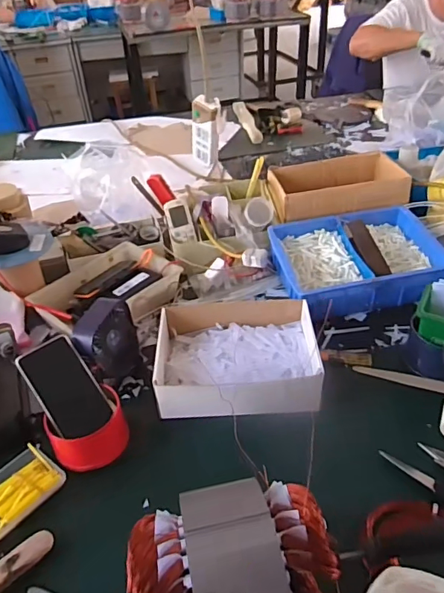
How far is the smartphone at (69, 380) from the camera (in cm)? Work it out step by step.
Opposite edges: (39, 345), (93, 433)
Physical size parallel to the image plane ≈ 14.2 cm
Size in the image = √((93 − 39)² + (433 − 345)²) = 103 px
Focal length ≈ 470 px
Distance from the camera = focal length × physical size / size in the image = 470 × 14.2 / 103 = 64.8 cm
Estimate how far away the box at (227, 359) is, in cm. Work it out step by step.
Opposite edges: (153, 370), (324, 369)
Physical size parallel to the image plane ≈ 26.5 cm
Size in the image = √((324 − 153)² + (370 − 369)²) = 171 px
Distance from the camera = focal length × physical size / size in the image = 470 × 26.5 / 171 = 72.8 cm
